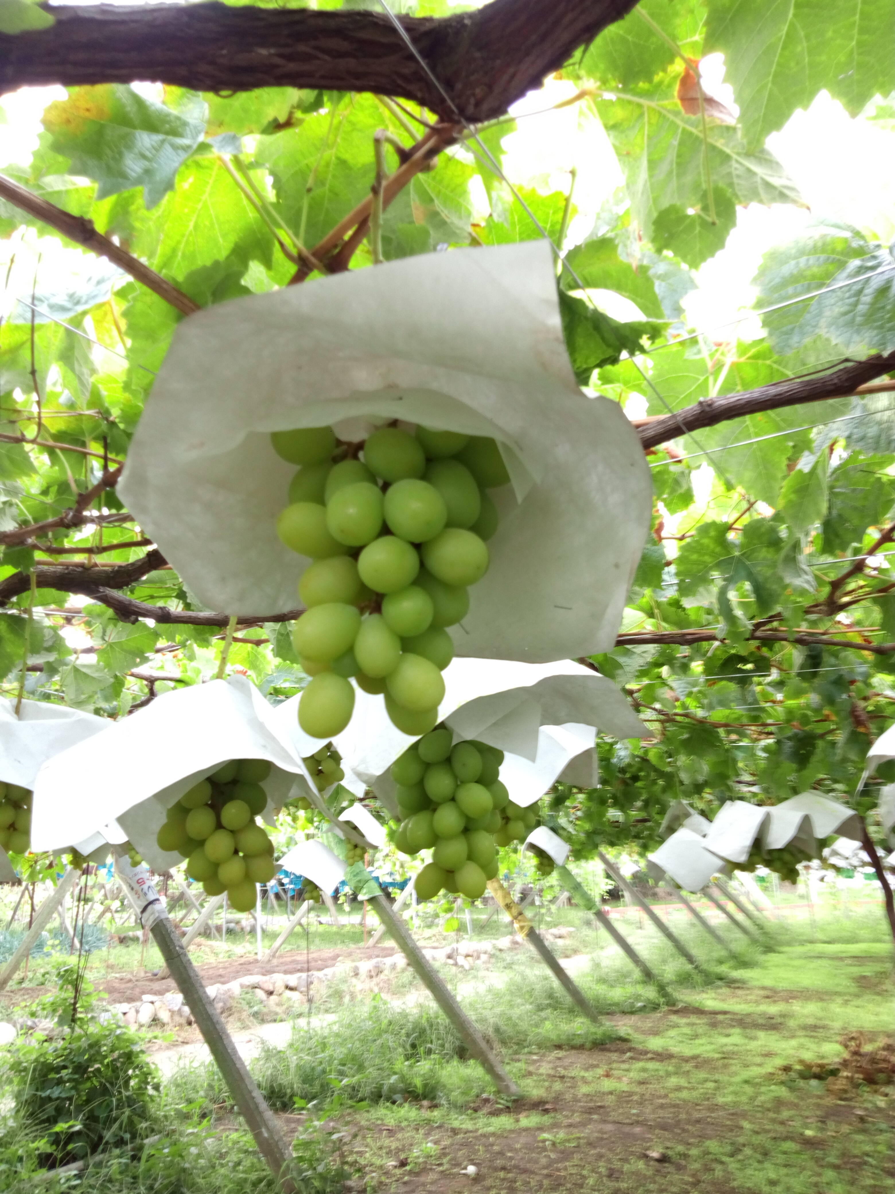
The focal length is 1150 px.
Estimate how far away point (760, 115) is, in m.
0.857
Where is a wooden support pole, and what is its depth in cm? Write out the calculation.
Location: (444, 996)
Edges: (375, 896), (513, 1096)
Apparent size = √((513 - 375)² + (1096 - 896)²) = 243 px
Physical size ≈ 104.6 cm
Depth = focal length · physical size / apparent size = 1150 · 104.6 / 243 = 495.0 cm
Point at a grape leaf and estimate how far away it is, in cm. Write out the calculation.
Location: (122, 139)
Edges: (44, 114), (185, 159)
Apparent size = √((185 - 44)² + (159 - 114)²) = 148 px
Physical size ≈ 10.4 cm
Depth = focal length · physical size / apparent size = 1150 · 10.4 / 148 = 80.8 cm
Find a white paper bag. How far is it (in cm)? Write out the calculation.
Location: (405, 374)
Edges: (154, 395), (648, 481)
Apparent size = √((648 - 154)² + (481 - 395)²) = 501 px
Physical size ≈ 25.5 cm
Depth = focal length · physical size / apparent size = 1150 · 25.5 / 501 = 58.5 cm
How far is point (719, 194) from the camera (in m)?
0.989
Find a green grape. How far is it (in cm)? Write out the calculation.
Location: (308, 531)
Edges: (280, 510), (345, 554)
Apparent size = √((345 - 280)² + (554 - 510)²) = 78 px
Physical size ≈ 4.2 cm
Depth = focal length · physical size / apparent size = 1150 · 4.2 / 78 = 61.9 cm
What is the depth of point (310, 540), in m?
0.614
